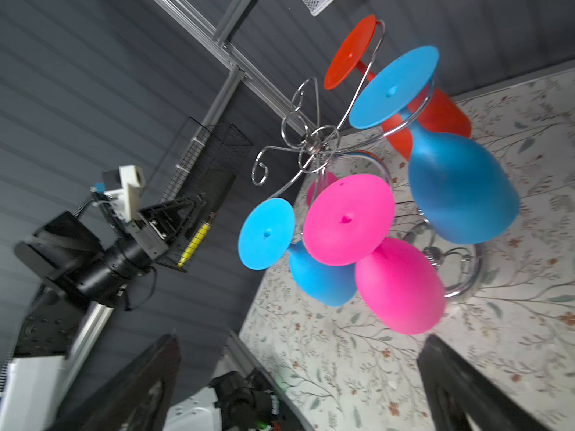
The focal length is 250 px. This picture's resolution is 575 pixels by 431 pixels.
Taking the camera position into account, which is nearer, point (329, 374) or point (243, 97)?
point (329, 374)

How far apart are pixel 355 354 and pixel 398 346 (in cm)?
9.1

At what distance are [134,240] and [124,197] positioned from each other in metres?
0.060

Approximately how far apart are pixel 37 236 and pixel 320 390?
0.519m

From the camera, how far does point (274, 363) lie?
63.9cm

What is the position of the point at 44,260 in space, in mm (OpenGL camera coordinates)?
(-312, -54, -340)

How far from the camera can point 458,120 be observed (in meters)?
0.271

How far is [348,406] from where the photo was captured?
0.447 m

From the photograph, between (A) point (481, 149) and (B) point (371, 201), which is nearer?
(B) point (371, 201)

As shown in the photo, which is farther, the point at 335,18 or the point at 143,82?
the point at 143,82

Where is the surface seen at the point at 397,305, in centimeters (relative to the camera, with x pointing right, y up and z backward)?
(10.4, -7.8, -22.7)

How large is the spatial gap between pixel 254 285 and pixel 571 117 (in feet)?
2.816

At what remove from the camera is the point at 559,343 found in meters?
0.280

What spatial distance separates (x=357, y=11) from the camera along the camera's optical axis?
50.6 centimetres

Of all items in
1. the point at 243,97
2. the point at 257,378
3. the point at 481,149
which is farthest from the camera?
the point at 243,97

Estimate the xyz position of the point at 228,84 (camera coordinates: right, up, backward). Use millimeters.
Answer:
(-183, 385, -782)

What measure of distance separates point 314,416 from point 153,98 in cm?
82.0

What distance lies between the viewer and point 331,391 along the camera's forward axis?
48.5 cm

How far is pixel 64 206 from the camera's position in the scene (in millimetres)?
620

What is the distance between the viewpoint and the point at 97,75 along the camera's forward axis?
2.089ft

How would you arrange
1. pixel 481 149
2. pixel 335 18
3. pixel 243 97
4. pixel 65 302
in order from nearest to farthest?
pixel 481 149 < pixel 65 302 < pixel 335 18 < pixel 243 97

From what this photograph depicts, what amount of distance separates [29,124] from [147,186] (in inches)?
9.99

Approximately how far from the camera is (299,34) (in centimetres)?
61.8
